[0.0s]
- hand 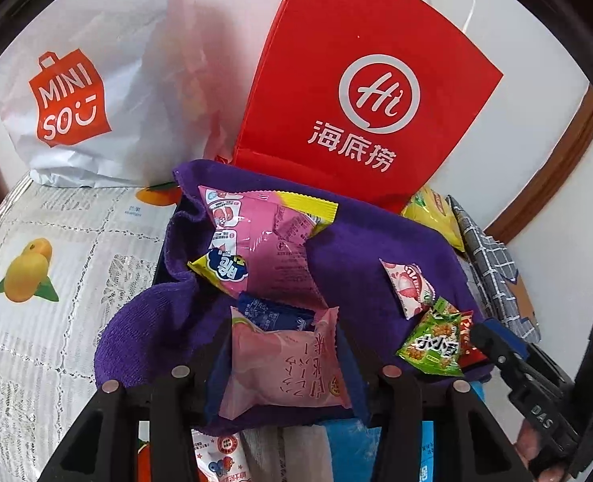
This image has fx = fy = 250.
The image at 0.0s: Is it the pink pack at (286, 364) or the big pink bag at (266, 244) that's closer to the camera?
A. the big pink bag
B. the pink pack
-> B
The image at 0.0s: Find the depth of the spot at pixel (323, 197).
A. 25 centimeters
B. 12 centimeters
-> A
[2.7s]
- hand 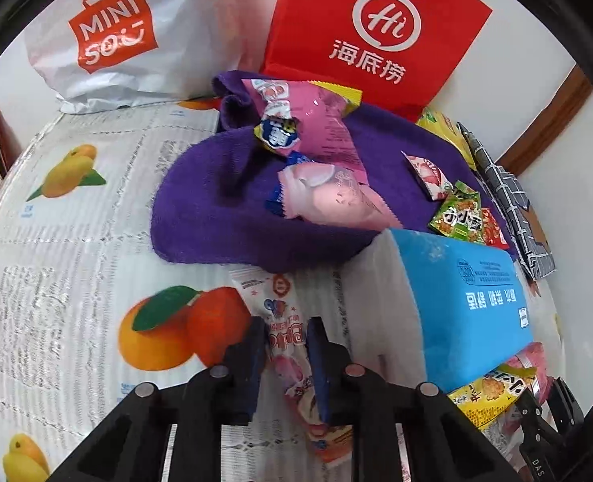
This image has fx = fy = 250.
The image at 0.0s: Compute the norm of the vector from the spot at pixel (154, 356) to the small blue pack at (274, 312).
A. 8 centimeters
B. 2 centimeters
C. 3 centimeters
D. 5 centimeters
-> A
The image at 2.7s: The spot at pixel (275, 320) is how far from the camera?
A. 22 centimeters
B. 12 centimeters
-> B
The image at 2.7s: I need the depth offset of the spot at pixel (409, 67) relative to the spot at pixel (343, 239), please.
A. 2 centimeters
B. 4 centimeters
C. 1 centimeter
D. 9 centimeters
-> D
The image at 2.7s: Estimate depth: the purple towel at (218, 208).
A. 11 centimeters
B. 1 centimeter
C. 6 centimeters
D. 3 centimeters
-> A
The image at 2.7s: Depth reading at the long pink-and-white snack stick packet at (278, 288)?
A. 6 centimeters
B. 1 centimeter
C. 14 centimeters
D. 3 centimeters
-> C
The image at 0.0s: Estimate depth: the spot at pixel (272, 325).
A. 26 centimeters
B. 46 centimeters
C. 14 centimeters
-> C
